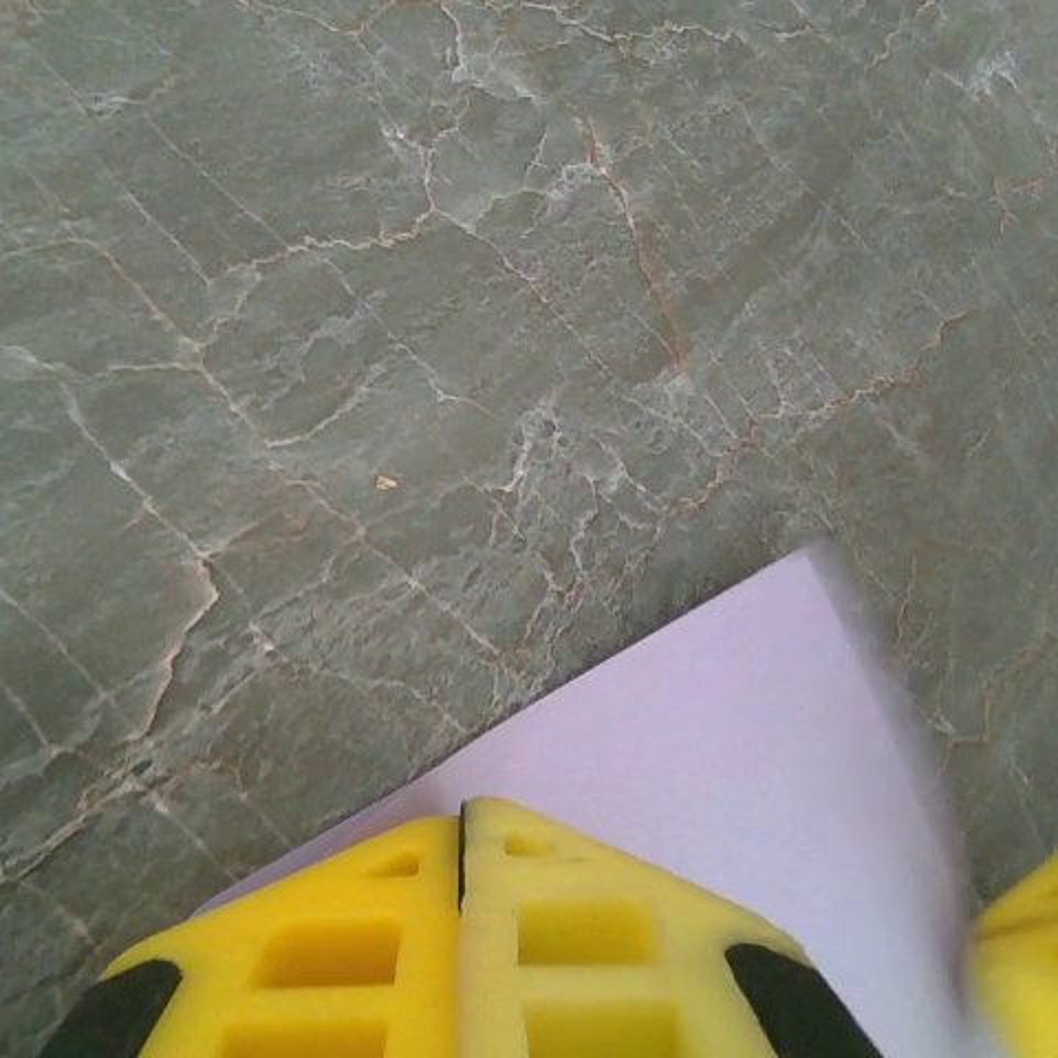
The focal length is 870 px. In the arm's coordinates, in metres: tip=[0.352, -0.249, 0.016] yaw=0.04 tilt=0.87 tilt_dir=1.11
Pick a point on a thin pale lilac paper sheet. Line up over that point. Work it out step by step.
Thin pale lilac paper sheet: pixel (743, 750)
Where the gripper would land: (458, 849)
Gap right in the image ≈ 0.042 m
Gap up in the image ≈ 0.011 m
Image right, in the arm's axes = (cos(yaw), sin(yaw)) = (cos(0.04), sin(0.04)) = (0.999, 0.040)
Image up, in the arm's axes = (-sin(yaw), cos(yaw)) = (-0.040, 0.999)
Move = gap right * image right + gap up * image up = 0.042 * (0.999, 0.040) + 0.011 * (-0.040, 0.999) = (0.042, 0.013) m
Goal = tip + move = (0.352, -0.249) + (0.042, 0.013) = (0.394, -0.236) m
Distance to move = sqrt(0.042^2 + 0.013^2) = 0.044 m
Already lined up (within 0.02 m)? 0.044 >= 0.02, so no
